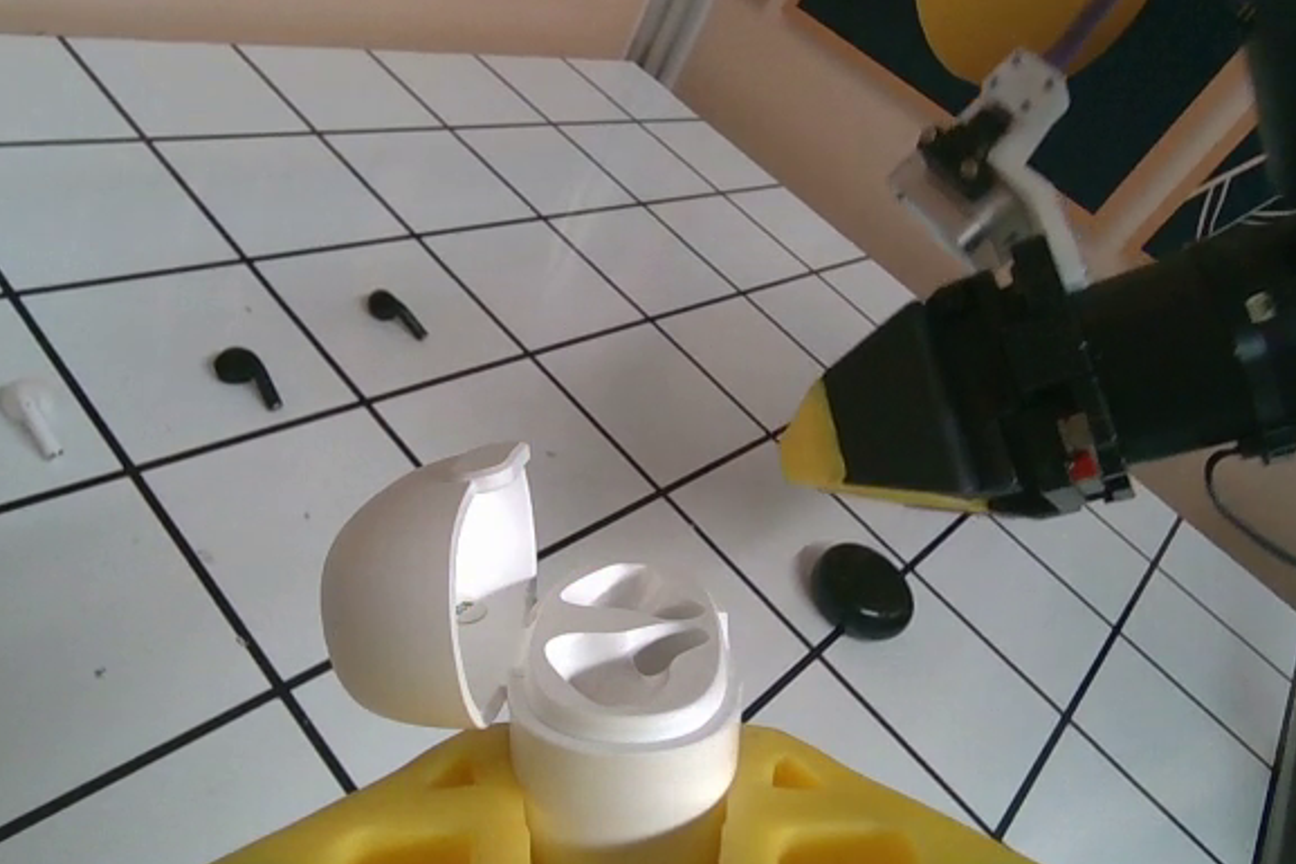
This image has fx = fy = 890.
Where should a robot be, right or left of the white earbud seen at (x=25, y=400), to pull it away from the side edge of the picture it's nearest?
Right.

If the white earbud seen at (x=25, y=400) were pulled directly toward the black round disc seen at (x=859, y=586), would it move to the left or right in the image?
Right.

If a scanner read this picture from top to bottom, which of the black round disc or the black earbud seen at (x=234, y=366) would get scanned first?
The black earbud.

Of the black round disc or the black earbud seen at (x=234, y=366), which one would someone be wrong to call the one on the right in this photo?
The black earbud.

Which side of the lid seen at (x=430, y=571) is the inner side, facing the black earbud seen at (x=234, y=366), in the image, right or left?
Left.

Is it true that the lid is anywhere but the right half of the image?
Yes.

